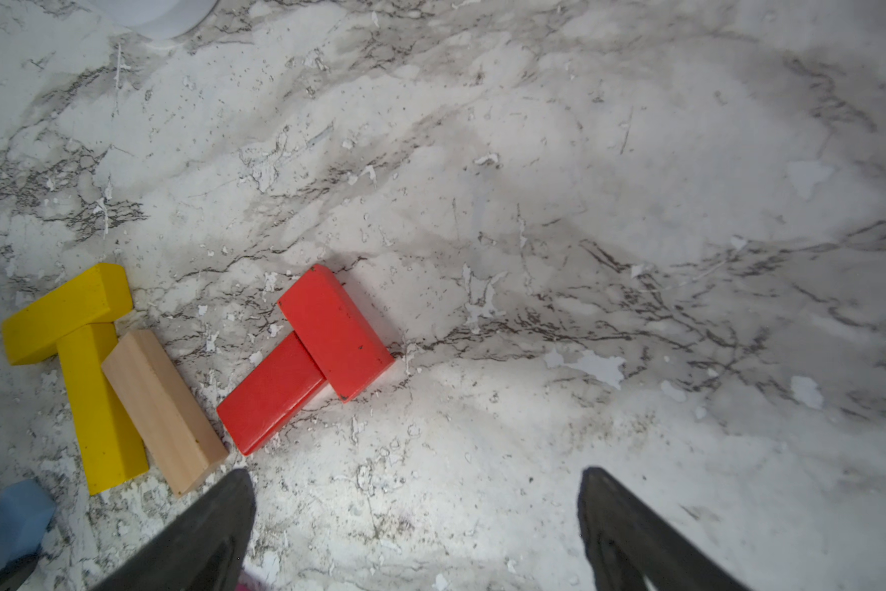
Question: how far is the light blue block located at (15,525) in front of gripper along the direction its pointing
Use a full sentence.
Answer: Measured along the approach axis, the fingertips are short of the light blue block located at (15,525) by 6.4 centimetres.

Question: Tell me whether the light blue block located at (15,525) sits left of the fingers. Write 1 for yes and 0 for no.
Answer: 1

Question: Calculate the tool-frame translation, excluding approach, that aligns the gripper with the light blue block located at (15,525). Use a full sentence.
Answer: To line the gripper up with the light blue block located at (15,525) in its own frame, it should move 24.4 centimetres left and 12.3 centimetres down.

